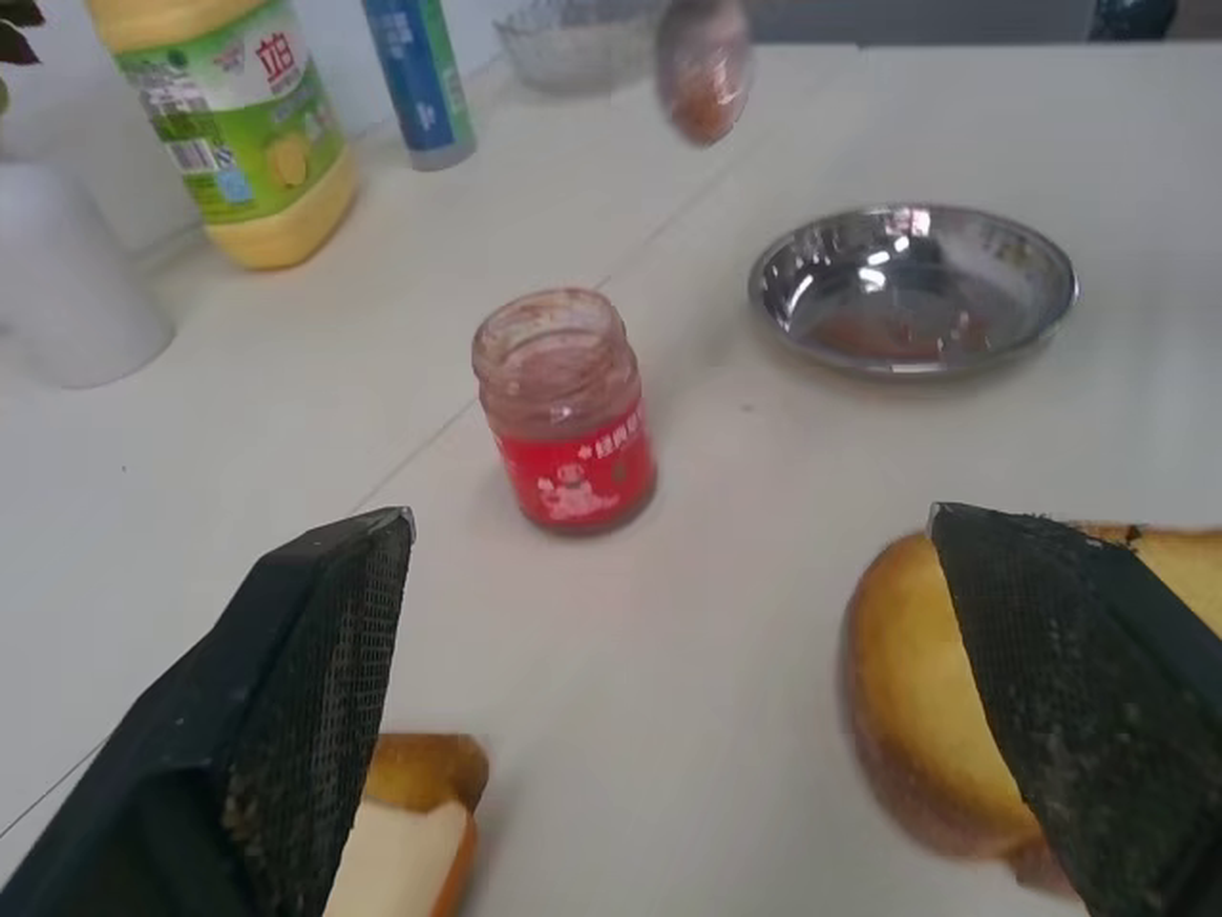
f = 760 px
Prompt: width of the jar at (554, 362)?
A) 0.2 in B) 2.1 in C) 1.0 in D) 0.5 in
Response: B)

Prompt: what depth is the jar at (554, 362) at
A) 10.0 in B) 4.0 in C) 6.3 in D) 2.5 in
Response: A)

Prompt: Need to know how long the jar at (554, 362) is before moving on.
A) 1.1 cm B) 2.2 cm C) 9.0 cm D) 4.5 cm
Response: C)

